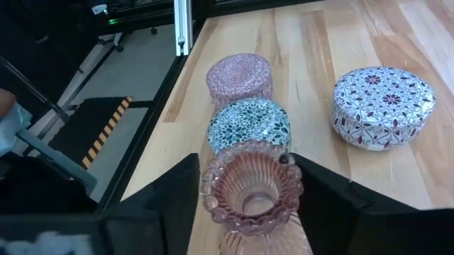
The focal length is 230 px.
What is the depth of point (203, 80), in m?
0.287
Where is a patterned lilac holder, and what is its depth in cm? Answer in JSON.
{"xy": [384, 105], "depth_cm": 15.5}
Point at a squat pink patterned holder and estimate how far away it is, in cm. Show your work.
Position in the image: (238, 76)
Opposite edges: (207, 85), (271, 73)
Size in the image = √((271 - 207)² + (85 - 73)²) = 65 px
Actual size ≈ 5.9 cm
Depth = focal length × actual size / size in the image = 230 × 5.9 / 65 = 20.9 cm
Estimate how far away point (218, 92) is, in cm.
20.7
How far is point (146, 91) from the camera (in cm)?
181.2
